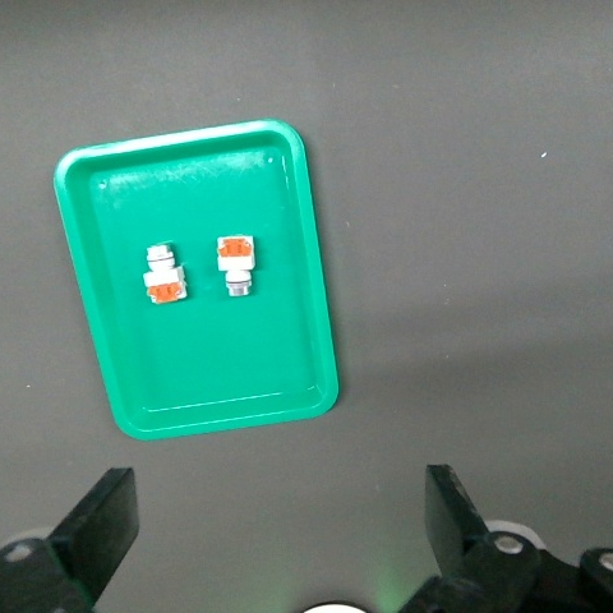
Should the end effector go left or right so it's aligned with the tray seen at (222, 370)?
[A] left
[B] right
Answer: A
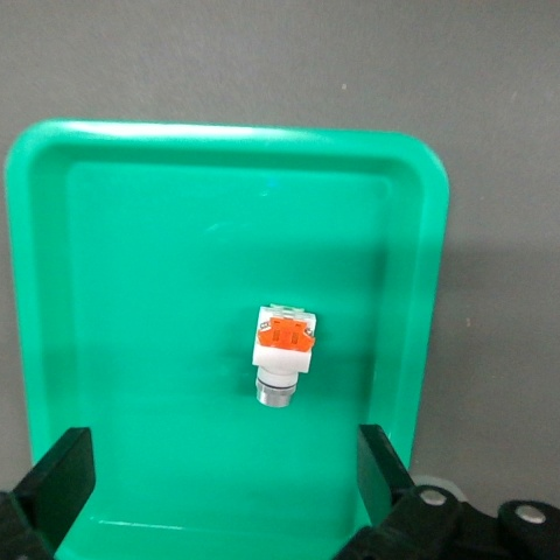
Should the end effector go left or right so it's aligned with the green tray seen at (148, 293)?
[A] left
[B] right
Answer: A
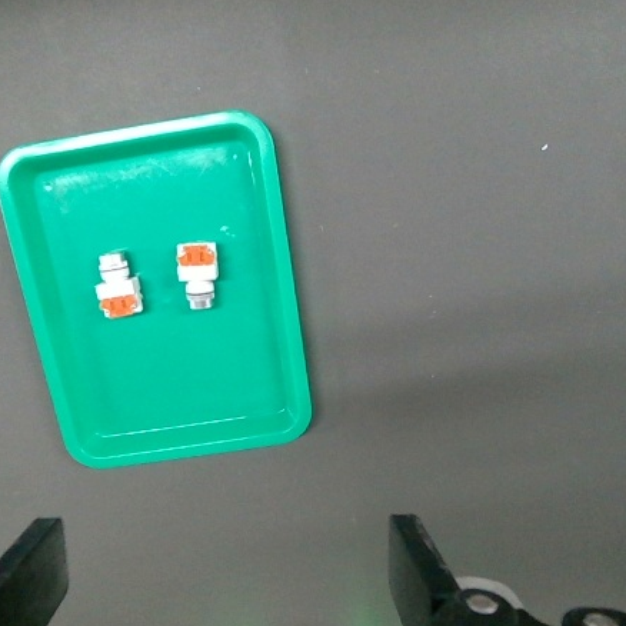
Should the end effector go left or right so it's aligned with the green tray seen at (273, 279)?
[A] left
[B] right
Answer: B
